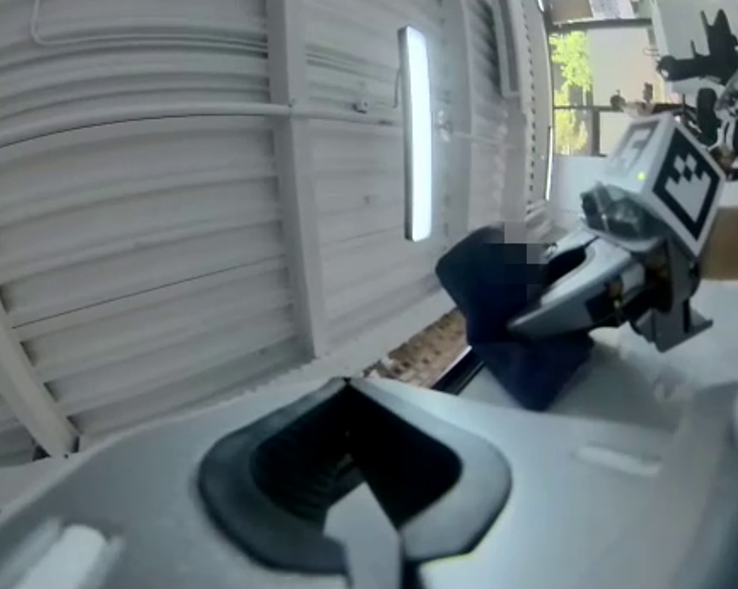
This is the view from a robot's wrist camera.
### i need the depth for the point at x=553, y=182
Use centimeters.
403.5

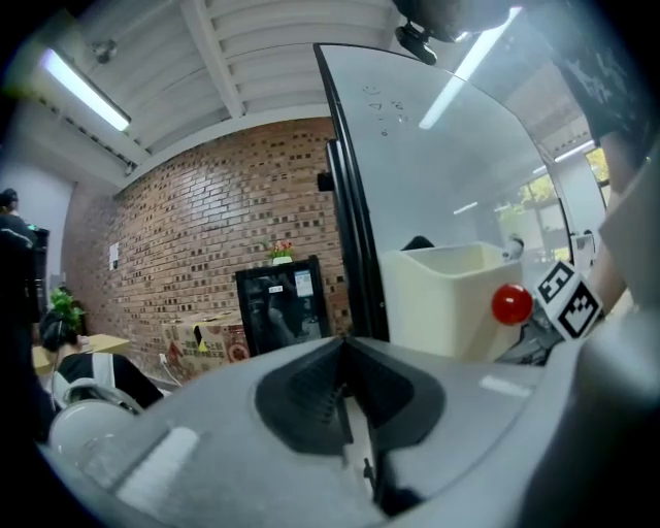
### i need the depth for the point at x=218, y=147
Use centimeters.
105.4

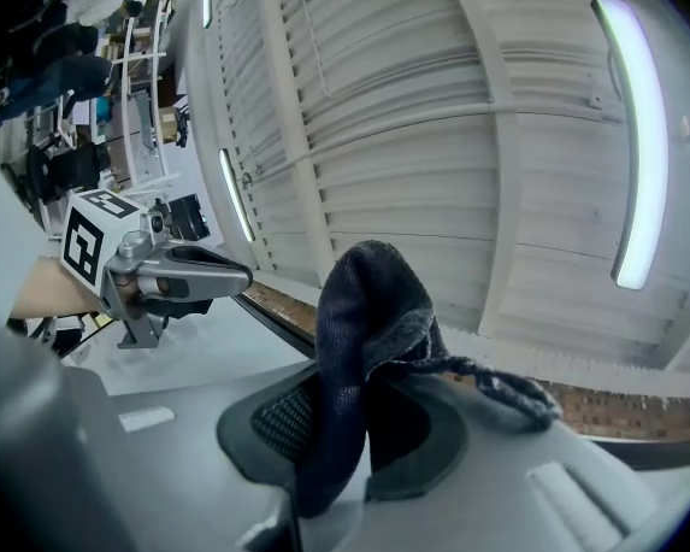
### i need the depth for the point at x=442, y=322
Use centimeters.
140.5

